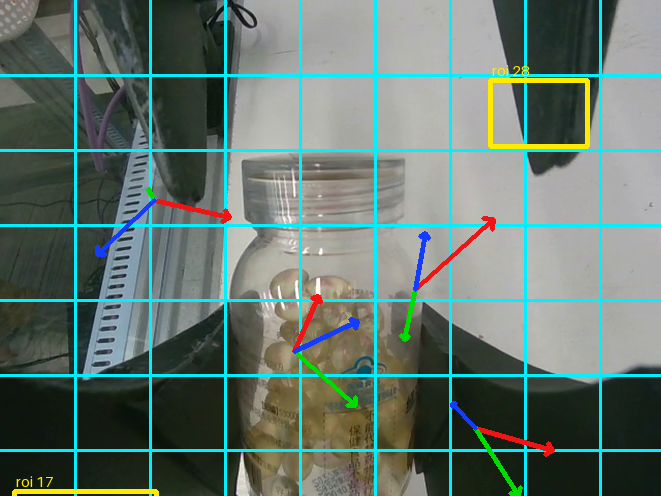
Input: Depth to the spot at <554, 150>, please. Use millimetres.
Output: 94
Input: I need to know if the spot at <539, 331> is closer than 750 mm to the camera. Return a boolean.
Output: true
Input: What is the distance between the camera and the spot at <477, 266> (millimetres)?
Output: 363
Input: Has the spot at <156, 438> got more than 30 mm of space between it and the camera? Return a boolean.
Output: true
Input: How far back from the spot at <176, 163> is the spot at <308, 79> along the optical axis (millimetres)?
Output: 399
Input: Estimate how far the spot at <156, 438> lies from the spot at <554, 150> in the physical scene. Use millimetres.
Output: 100
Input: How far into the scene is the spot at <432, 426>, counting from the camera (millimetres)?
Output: 98
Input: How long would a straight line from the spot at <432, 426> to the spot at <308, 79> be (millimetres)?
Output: 474
